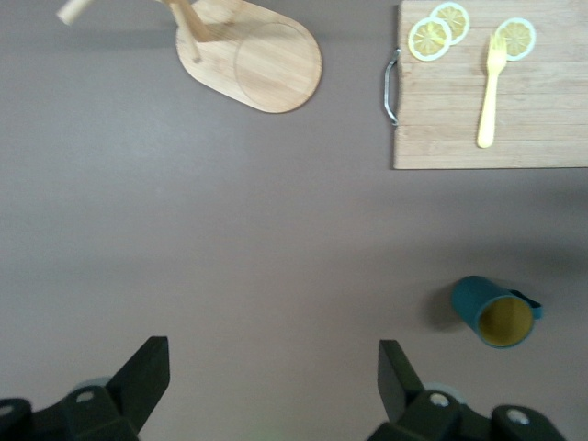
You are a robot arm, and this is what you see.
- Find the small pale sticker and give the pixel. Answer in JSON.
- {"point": null}
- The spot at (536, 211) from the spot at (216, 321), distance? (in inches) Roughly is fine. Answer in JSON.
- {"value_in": 22}
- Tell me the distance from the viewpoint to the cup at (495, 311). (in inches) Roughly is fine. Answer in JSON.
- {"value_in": 22}
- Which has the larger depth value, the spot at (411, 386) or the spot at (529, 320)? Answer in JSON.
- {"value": "spot at (529, 320)"}
